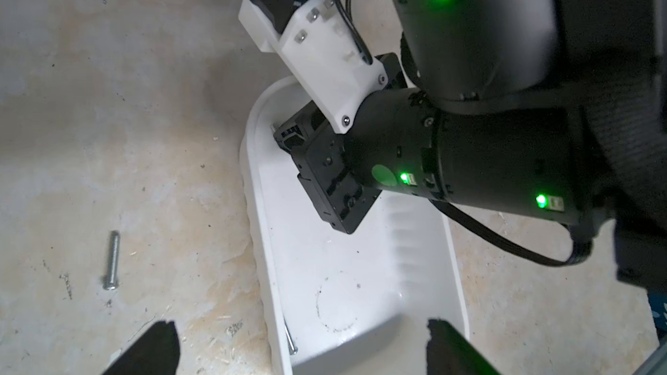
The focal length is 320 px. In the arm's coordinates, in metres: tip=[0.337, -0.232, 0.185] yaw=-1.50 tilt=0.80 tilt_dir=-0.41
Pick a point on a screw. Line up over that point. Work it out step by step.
Screw: pixel (111, 283)
Going straight down, the gripper lands at: (216, 272)
Error right in the image ≈ -0.068 m
Error up in the image ≈ -0.002 m
Image right, in the arm's axes = (cos(yaw), sin(yaw)) = (cos(-1.50), sin(-1.50)) = (0.071, -0.997)
Image up, in the arm's axes = (-sin(yaw), cos(yaw)) = (0.997, 0.071)
Move = error right × image right + error up × image up = -0.068 × (0.071, -0.997) + (-0.002) × (0.997, 0.071) = (-0.007, 0.068) m
Goal = tip + move = (0.337, -0.232) + (-0.007, 0.068) = (0.330, -0.164) m
Distance to move = √((-0.007)² + 0.068²) = 0.068 m
Lined up to begin with (within 0.02 m)? 0.068 ≥ 0.02, so no
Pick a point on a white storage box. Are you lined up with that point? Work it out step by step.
White storage box: pixel (355, 291)
Going straight down, the gripper lands at: (216, 272)
Error right in the image ≈ 0.124 m
Error up in the image ≈ -0.022 m
Image right, in the arm's axes = (cos(yaw), sin(yaw)) = (cos(-1.50), sin(-1.50)) = (0.071, -0.997)
Image up, in the arm's axes = (-sin(yaw), cos(yaw)) = (0.997, 0.071)
Move = error right × image right + error up × image up = 0.124 × (0.071, -0.997) + (-0.022) × (0.997, 0.071) = (-0.013, -0.125) m
Goal = tip + move = (0.337, -0.232) + (-0.013, -0.125) = (0.324, -0.357) m
Distance to move = √((-0.013)² + (-0.125)²) = 0.126 m
Lined up (within 0.02 m)? 0.126 ≥ 0.02, so no
